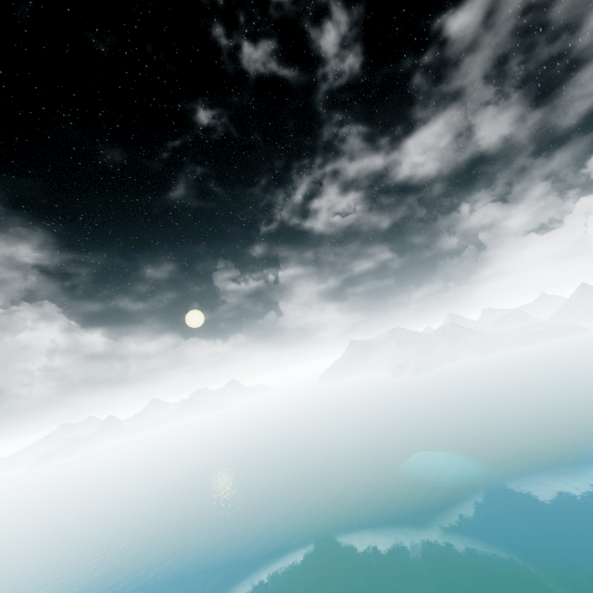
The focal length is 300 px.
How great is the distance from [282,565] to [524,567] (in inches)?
1856

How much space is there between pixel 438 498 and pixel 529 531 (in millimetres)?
19122

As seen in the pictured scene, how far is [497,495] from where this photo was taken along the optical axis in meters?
69.5

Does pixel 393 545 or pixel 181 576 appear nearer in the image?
pixel 393 545

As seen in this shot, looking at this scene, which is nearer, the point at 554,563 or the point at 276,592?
the point at 554,563

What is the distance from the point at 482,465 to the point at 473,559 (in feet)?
95.7

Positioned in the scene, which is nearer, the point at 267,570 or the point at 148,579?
the point at 267,570

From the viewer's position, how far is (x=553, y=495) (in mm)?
62562

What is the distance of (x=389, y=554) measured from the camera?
211ft

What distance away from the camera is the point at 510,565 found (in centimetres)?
5191

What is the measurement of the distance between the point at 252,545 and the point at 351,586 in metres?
29.6

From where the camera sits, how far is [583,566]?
1864 inches

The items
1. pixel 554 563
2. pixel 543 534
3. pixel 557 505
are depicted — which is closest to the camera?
pixel 554 563

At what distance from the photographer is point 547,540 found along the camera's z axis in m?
54.4

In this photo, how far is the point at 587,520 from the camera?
5534 cm

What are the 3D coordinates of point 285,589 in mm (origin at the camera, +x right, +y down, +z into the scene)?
(-2224, 61198, 61875)

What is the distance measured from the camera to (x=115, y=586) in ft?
242

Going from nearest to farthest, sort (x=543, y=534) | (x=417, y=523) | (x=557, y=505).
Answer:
(x=543, y=534) < (x=557, y=505) < (x=417, y=523)

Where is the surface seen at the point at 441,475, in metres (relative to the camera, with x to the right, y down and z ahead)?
(38.61, 47.73, 78.94)

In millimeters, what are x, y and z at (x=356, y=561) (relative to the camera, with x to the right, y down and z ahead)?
(12988, 57490, 64438)

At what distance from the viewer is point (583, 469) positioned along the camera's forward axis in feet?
221

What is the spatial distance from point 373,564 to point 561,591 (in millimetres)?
31514

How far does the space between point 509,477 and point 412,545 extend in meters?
29.8
